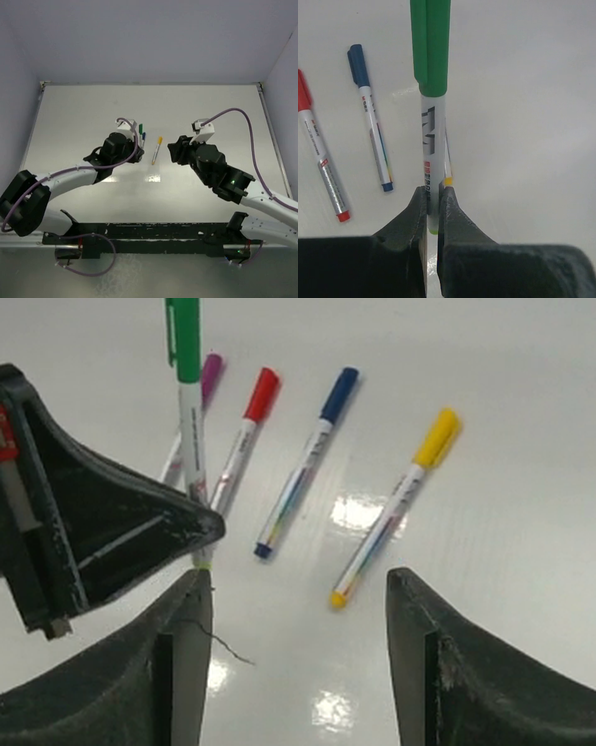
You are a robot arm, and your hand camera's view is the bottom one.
<question>the yellow pen seen at (397, 502) less than 12 cm from the end effector fingertips
Return a boolean.</question>
<answer>false</answer>
